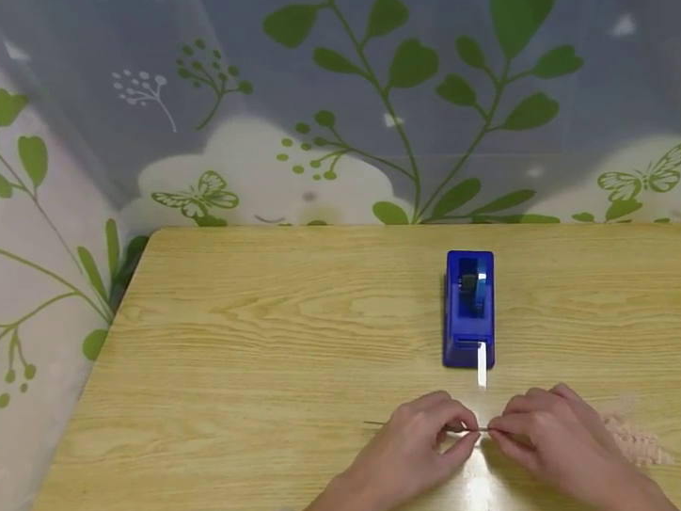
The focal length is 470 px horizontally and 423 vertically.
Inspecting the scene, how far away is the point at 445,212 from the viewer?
2.235 ft

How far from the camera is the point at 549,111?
1.671 feet

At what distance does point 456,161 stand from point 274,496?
0.469 metres

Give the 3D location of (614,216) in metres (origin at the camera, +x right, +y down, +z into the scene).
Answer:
(0.402, -0.065, 0.647)

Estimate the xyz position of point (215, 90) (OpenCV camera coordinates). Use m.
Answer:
(-0.135, -0.202, 0.551)

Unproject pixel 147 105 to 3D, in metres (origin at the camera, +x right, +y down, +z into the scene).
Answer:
(-0.214, -0.188, 0.574)

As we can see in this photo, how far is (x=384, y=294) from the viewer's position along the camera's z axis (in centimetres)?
63.7

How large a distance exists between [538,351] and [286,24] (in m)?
0.482

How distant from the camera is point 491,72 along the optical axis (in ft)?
1.544

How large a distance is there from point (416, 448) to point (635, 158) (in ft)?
1.540

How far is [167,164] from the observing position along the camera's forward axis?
25.93 inches

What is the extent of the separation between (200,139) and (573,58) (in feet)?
1.443

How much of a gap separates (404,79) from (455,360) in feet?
1.169

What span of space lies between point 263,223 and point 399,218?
21.0cm

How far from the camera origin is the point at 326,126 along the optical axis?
1.882 ft

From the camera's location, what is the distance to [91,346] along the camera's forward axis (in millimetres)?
633

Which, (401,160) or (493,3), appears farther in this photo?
(401,160)

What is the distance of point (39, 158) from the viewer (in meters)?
0.610

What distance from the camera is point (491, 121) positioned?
52.5cm

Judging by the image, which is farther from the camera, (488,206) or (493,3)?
(488,206)
